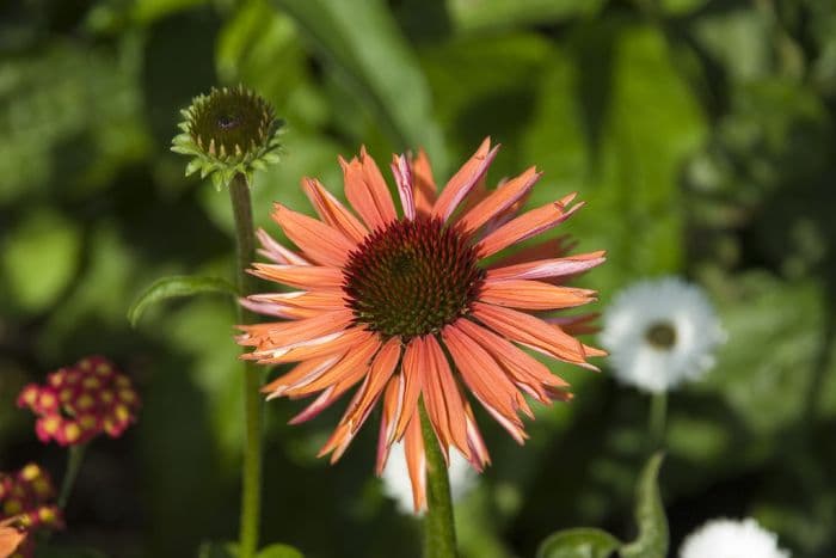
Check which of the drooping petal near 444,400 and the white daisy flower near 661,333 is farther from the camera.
The white daisy flower is the more distant one.
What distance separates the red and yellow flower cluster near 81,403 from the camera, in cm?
I'd estimate 54.4 cm.
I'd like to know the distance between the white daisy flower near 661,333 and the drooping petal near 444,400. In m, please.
Around 0.207 m, point to point.
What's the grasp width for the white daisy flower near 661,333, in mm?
roughly 38 mm
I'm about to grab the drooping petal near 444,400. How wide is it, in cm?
Somewhere near 0.9 cm.
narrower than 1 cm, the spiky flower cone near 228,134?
no
